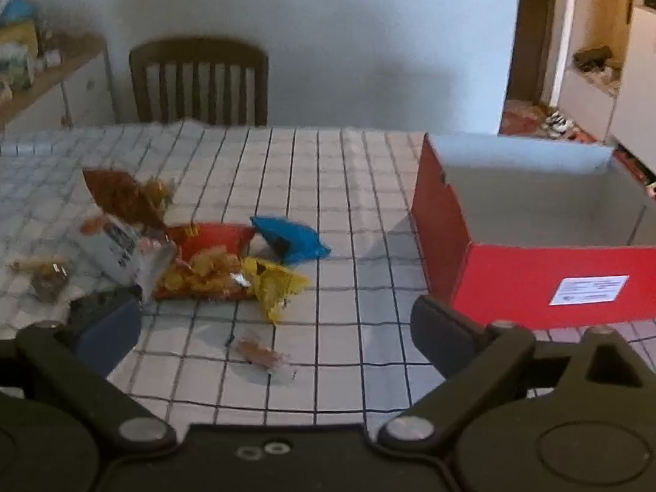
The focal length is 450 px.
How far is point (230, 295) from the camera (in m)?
0.424
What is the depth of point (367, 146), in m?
0.713
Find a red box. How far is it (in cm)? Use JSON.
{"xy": [550, 266], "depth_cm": 33.1}
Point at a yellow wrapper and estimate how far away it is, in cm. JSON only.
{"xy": [279, 285], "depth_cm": 39.9}
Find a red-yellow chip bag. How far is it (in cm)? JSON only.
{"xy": [209, 260], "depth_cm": 41.5}
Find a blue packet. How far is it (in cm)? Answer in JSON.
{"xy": [288, 239], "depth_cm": 43.9}
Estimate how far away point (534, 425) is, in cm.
5.2
